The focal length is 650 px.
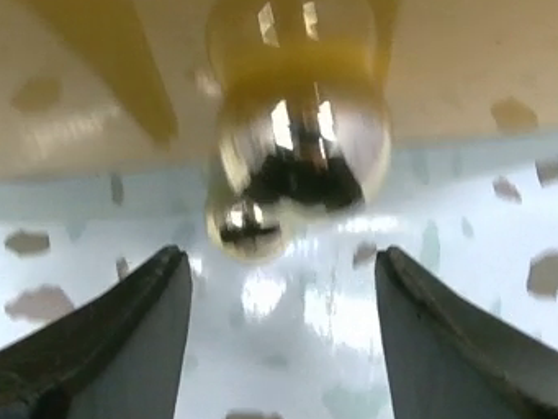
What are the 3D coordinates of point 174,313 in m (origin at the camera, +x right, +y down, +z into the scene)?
(-0.022, 0.021, 0.135)

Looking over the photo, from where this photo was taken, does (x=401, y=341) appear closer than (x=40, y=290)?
Yes

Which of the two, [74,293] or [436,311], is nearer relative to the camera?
[436,311]

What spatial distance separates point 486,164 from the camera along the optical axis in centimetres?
23.2

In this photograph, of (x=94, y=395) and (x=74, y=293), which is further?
(x=74, y=293)

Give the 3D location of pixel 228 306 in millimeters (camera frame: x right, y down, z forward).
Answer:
(-17, 32, 214)

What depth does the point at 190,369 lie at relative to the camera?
0.687 feet

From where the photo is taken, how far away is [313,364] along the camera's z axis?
0.703ft

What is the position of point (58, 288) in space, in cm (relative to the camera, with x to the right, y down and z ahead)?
(-7.1, 2.5, 20.8)

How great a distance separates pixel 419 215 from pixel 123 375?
15.2cm

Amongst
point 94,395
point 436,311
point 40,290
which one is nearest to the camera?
point 94,395

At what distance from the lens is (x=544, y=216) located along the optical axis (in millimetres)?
231

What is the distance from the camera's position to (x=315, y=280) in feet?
0.72

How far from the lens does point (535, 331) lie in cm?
22.5

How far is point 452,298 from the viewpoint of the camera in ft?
0.35

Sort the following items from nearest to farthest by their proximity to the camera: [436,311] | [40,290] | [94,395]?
[94,395]
[436,311]
[40,290]

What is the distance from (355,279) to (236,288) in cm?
4.1

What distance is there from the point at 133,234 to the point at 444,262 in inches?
4.20

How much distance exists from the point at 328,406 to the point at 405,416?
0.322 feet

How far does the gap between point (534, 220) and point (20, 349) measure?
19.2 cm

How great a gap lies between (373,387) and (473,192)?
77 mm

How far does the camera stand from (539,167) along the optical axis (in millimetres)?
234

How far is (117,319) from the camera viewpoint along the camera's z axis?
98 millimetres
